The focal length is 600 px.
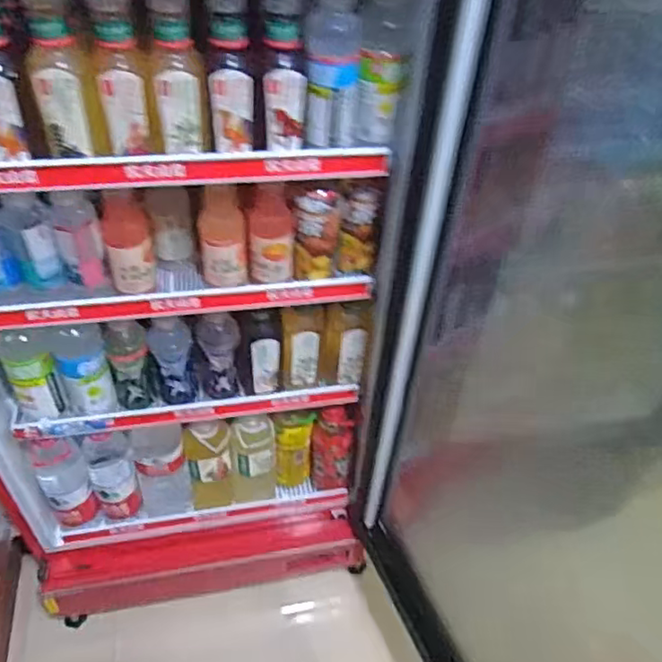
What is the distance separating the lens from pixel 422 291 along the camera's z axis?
0.851 meters

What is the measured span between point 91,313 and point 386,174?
47.8 centimetres

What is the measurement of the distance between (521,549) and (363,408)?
0.454 metres

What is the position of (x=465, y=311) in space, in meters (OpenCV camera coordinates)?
(0.265, -0.038, 1.188)

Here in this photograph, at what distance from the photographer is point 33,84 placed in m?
0.667

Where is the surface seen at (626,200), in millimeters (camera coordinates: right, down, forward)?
(534, -236, 1080)

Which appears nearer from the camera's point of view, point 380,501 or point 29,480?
point 29,480

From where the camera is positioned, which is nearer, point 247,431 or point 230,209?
point 230,209

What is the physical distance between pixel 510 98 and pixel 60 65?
25.98 inches

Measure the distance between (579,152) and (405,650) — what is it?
3.811ft

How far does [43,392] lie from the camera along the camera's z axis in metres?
1.003

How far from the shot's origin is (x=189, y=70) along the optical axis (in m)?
0.682

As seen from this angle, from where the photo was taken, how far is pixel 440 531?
128.5 centimetres

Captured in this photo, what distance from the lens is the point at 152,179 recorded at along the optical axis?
75.7cm

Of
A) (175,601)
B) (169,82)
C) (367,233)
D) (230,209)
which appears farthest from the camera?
(175,601)

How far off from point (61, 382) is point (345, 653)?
0.941m

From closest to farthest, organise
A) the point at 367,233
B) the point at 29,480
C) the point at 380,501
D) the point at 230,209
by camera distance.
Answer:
the point at 230,209, the point at 367,233, the point at 29,480, the point at 380,501

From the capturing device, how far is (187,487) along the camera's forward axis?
4.175 feet

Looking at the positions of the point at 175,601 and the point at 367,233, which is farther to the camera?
the point at 175,601

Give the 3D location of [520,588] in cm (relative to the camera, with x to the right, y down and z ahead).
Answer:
(38.2, 51.8, 121.9)

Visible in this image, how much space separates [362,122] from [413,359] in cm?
37.1

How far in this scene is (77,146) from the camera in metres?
0.716

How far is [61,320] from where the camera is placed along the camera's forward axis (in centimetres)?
88.6
